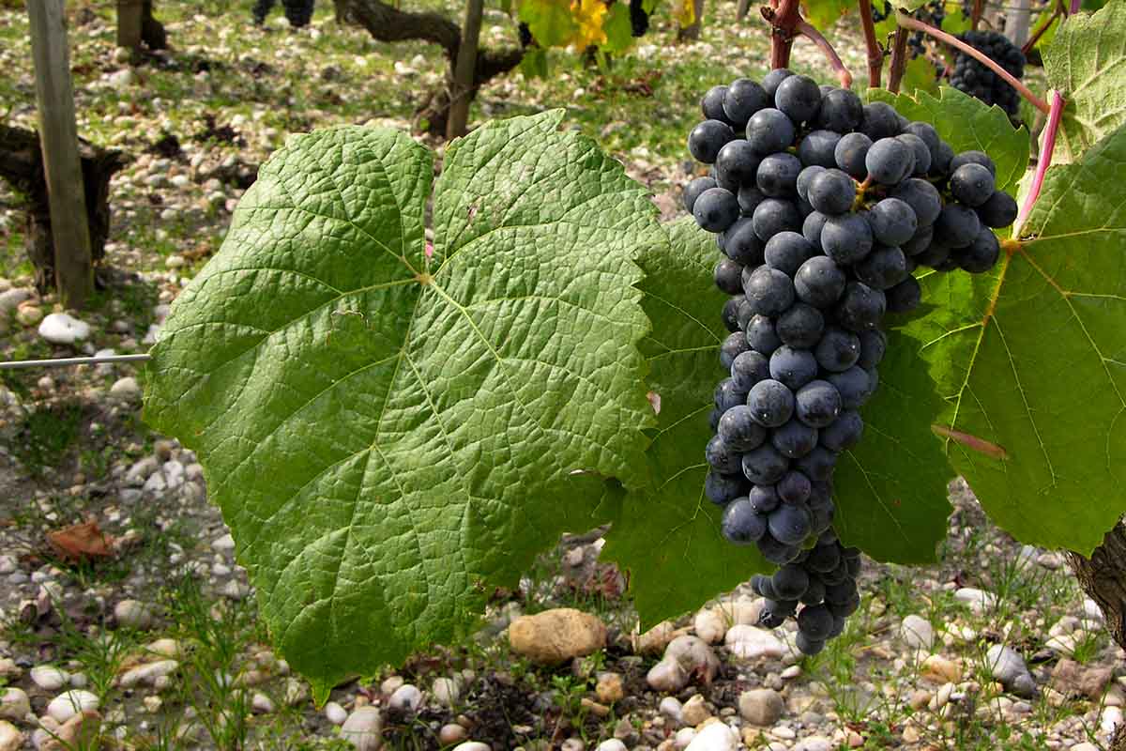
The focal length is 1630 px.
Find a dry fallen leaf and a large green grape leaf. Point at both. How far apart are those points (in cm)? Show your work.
Dry fallen leaf: pixel (81, 542), depth ~ 118.9 cm
Large green grape leaf: pixel (411, 376), depth ~ 51.8 cm
Difference across the image ~ 32.6 cm
Depth difference = 118.9 - 51.8 = 67.1 cm
Distance = sqrt(difference across the image**2 + depth difference**2) = sqrt(32.6**2 + 67.1**2) = 74.6 cm
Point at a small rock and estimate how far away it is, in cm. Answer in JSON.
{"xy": [556, 636], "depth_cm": 106.7}
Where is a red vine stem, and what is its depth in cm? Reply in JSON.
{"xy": [975, 55], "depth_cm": 53.3}
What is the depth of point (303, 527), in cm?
50.4
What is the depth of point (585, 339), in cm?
49.7
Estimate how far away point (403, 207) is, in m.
0.546
